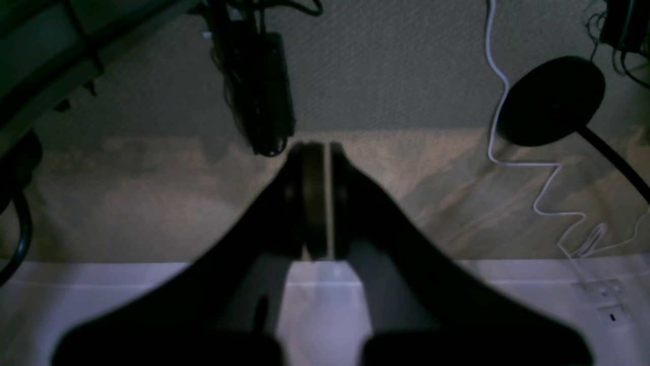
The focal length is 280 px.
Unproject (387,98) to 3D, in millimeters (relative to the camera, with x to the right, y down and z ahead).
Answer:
(68, -93, 306)

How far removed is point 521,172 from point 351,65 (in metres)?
0.279

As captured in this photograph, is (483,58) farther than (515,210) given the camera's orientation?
No

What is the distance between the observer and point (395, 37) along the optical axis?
0.265 meters

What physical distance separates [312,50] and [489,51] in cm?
17.6

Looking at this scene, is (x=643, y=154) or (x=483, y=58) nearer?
(x=483, y=58)

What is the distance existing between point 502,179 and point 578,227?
0.658 feet

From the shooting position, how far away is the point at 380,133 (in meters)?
0.334

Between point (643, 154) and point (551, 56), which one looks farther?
point (643, 154)

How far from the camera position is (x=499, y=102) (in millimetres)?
312

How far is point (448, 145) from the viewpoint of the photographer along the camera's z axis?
1.137ft

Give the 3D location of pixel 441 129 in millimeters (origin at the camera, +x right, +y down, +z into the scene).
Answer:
(138, -64, 332)

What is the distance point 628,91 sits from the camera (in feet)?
1.005

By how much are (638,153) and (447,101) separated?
0.288 m

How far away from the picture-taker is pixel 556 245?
1.599 ft

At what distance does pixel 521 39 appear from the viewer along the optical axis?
269 millimetres

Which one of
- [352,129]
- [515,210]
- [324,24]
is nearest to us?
[324,24]

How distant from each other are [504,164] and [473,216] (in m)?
0.102

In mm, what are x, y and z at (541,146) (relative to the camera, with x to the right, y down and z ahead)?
(274, -47, 352)

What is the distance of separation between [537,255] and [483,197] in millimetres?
220

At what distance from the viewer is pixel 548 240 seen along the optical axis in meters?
0.478

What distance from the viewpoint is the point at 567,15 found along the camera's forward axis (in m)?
0.254

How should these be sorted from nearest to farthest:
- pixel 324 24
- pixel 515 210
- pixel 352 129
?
pixel 324 24
pixel 352 129
pixel 515 210
